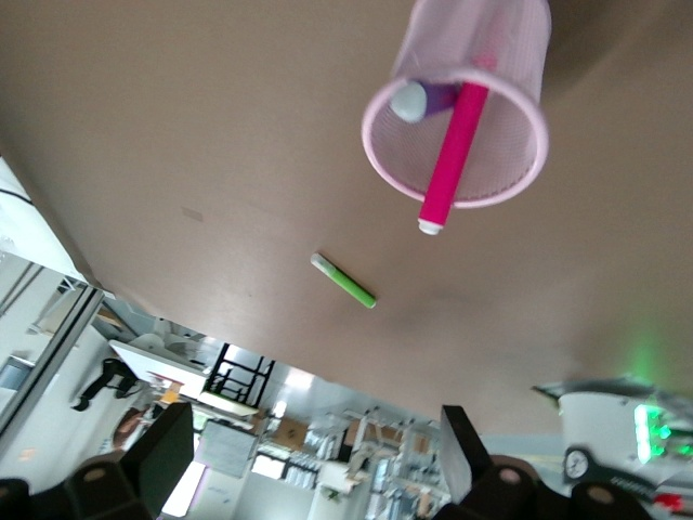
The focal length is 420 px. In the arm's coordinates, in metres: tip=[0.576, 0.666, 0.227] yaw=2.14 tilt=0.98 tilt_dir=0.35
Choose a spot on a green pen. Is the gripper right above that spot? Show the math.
Green pen: pixel (318, 260)
Where the gripper would land: (409, 139)
Error right in the image: about -0.101 m
Error up in the image: about -0.317 m
Image right, in the arm's axes = (cos(yaw), sin(yaw)) = (cos(2.14), sin(2.14)) = (-0.539, 0.842)
Image up, in the arm's axes = (-sin(yaw), cos(yaw)) = (-0.842, -0.539)
Move = error right * image right + error up * image up = -0.101 * (-0.539, 0.842) + (-0.317) * (-0.842, -0.539) = (0.321, 0.086) m
Goal = tip + move = (0.576, 0.666) + (0.321, 0.086) = (0.897, 0.752) m
Length of the move = sqrt(0.321^2 + 0.086^2) = 0.332 m
Lined up (within 0.02 m)? 0.332 >= 0.02, so no
